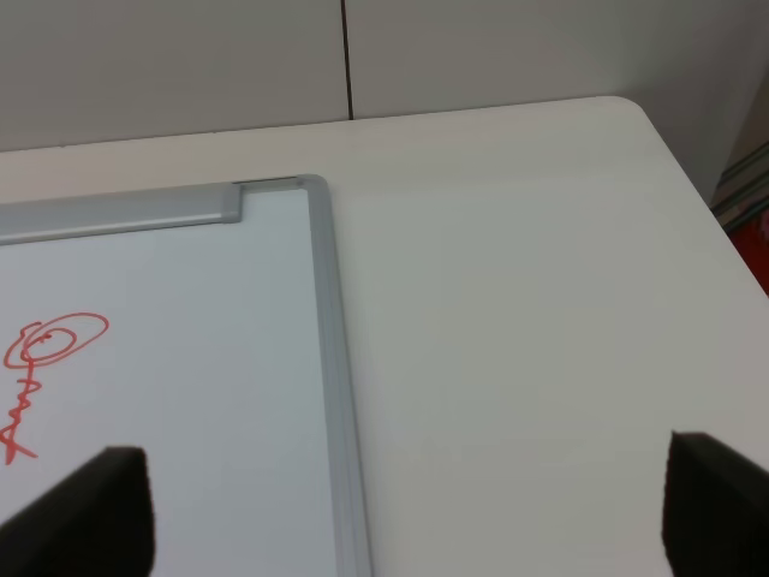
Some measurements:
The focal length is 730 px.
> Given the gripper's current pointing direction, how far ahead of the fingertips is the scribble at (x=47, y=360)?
12.8 in.
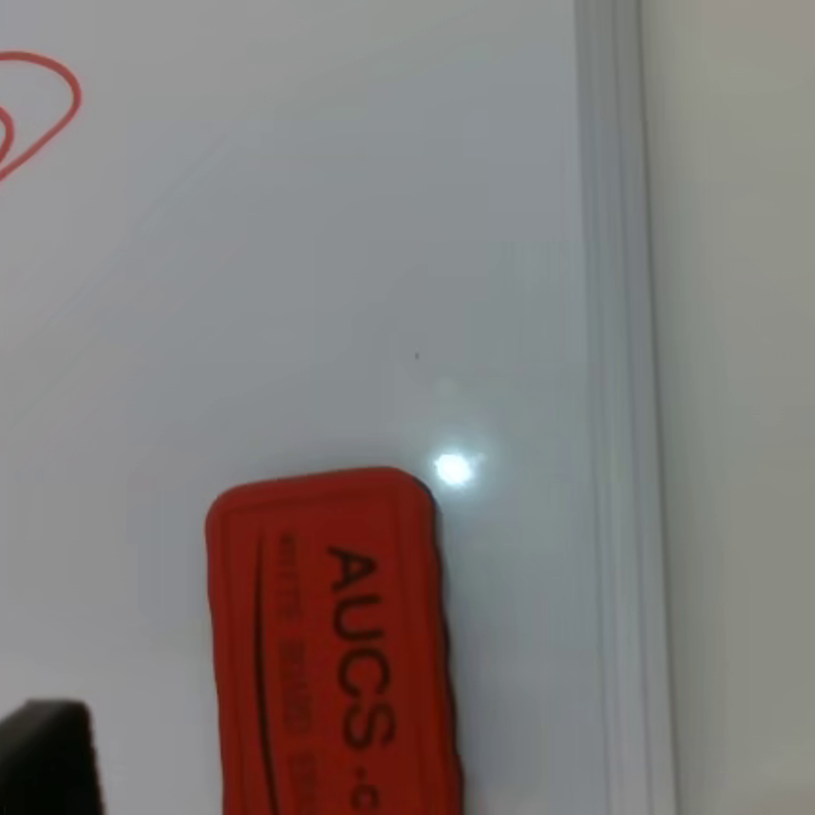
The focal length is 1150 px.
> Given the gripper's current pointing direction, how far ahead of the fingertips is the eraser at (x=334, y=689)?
5.4 in.
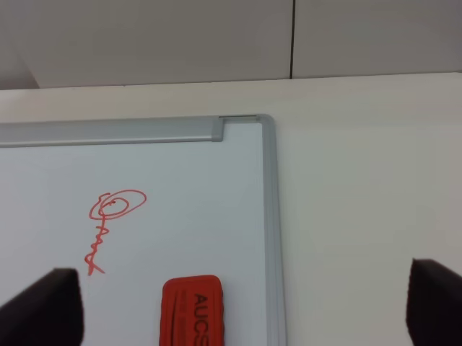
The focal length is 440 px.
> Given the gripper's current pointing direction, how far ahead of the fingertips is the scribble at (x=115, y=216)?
13.8 in.
